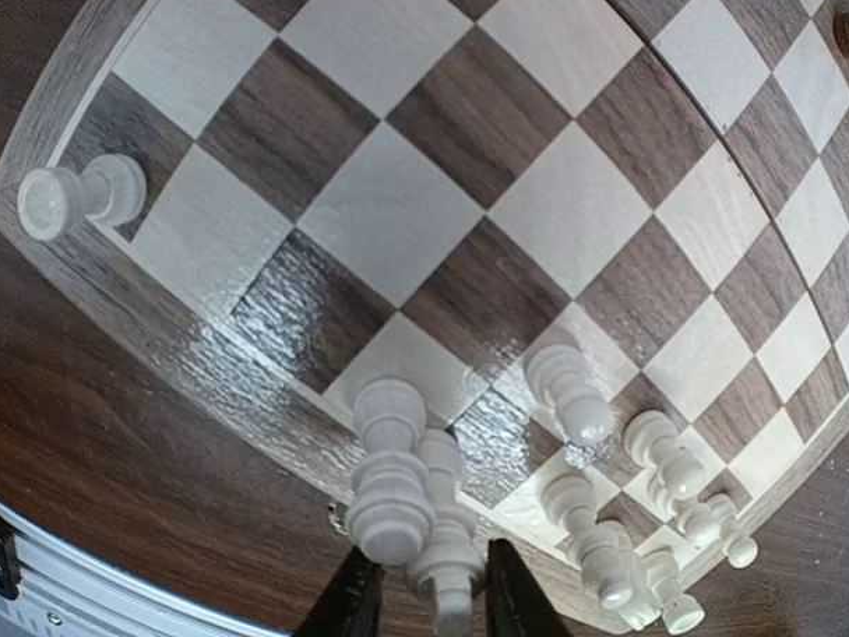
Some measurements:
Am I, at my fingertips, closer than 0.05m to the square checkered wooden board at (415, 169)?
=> No.
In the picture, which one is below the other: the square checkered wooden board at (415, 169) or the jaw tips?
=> The jaw tips.
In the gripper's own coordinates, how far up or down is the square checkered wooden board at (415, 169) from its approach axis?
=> Up: 0.075m.
